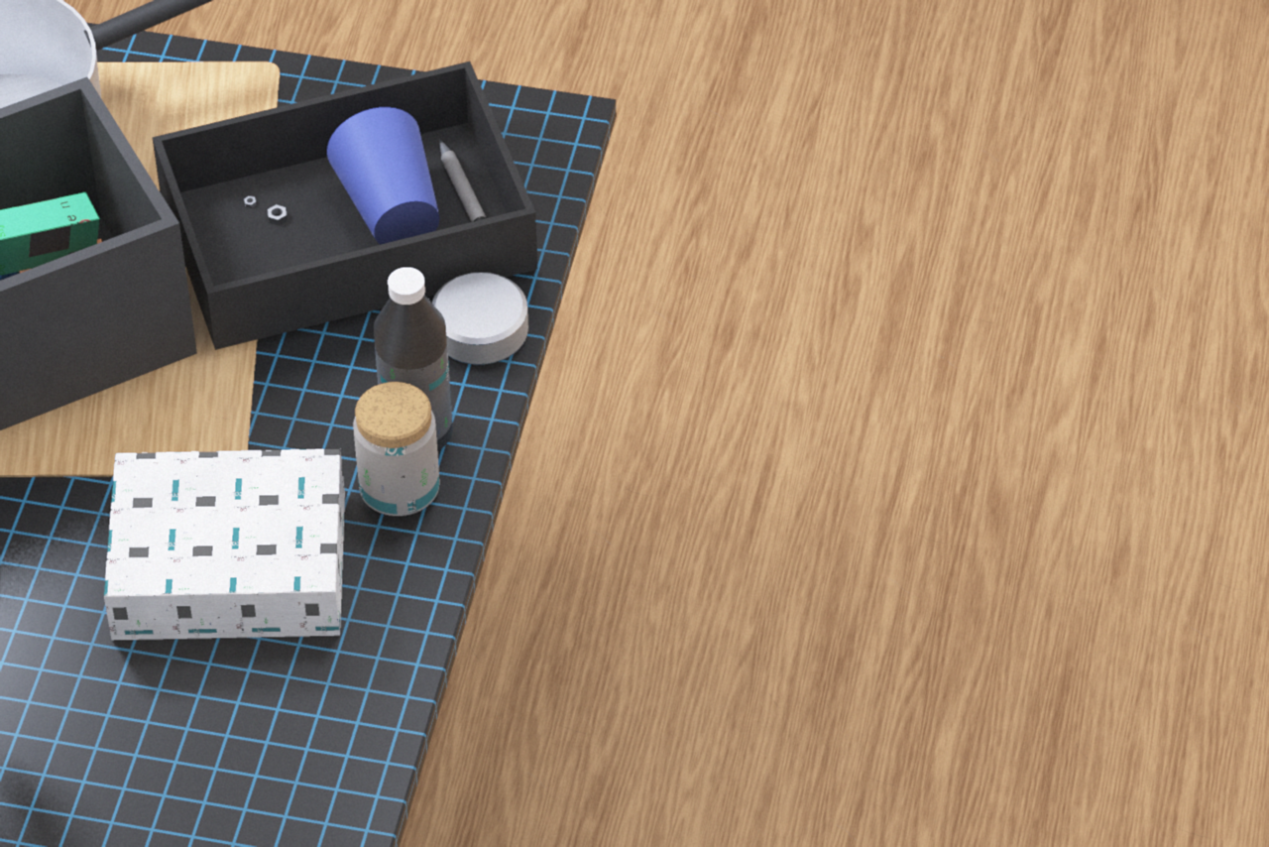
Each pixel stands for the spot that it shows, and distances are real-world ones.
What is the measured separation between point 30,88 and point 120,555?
0.617 metres

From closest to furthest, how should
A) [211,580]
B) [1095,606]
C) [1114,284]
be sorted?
[211,580] → [1095,606] → [1114,284]

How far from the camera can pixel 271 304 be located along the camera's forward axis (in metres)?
3.607

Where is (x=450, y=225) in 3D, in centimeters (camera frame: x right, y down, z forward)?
(-16.7, -18.0, 371.8)

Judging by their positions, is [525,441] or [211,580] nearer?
[211,580]

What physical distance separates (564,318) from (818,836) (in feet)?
2.481

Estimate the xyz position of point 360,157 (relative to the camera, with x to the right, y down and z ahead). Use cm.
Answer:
(-24.6, -23.9, 367.1)

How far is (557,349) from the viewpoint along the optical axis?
15.124 ft

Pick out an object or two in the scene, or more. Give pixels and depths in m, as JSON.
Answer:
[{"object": "jar", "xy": [396, 448], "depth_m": 3.439}, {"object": "box", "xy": [225, 544], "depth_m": 3.412}]

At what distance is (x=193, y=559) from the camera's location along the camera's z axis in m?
3.402

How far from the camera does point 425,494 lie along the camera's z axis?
11.465 feet

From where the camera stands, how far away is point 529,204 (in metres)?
3.635

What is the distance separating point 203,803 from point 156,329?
47.3 centimetres

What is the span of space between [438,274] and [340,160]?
14.4 cm

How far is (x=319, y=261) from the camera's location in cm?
359.4

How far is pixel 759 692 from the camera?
14.109 feet

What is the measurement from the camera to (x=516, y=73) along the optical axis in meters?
4.891

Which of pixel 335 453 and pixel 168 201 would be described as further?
pixel 168 201
